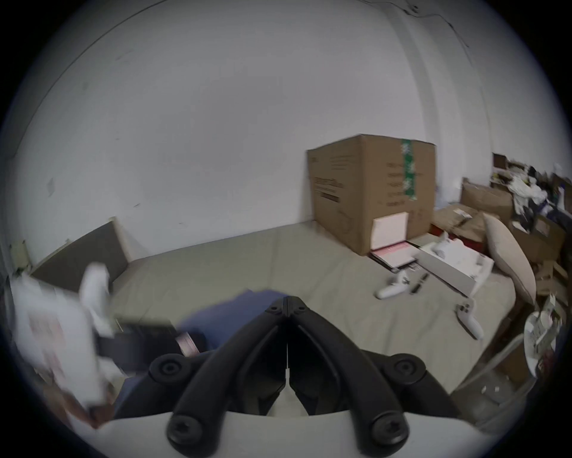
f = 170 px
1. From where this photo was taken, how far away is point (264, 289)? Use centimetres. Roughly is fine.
56 cm
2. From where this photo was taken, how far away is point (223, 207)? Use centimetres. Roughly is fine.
106 cm
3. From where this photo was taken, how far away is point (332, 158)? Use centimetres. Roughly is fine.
76 cm
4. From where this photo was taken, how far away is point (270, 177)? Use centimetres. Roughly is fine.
107 cm
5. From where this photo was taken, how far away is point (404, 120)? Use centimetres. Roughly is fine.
113 cm
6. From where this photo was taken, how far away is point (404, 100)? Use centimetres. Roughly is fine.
106 cm
